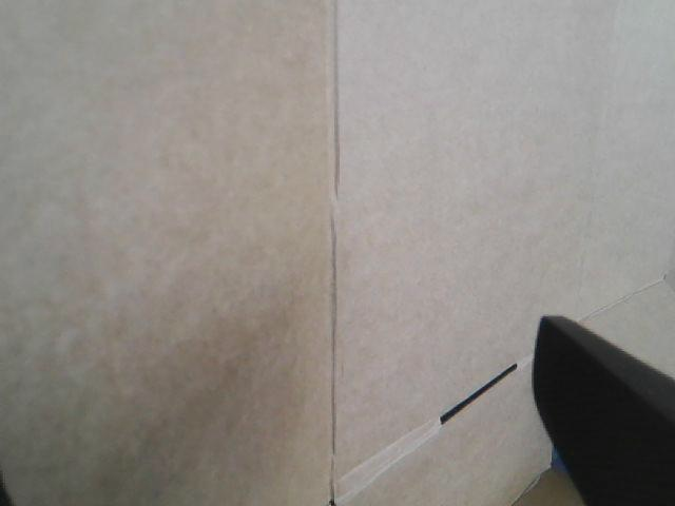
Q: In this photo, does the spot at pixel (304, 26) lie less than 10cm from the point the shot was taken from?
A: No
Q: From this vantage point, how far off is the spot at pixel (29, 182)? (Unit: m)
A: I'd say 0.099m.
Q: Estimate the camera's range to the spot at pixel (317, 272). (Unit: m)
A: Around 0.156m.
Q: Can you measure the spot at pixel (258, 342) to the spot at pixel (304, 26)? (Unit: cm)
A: Somewhere around 8.5cm.
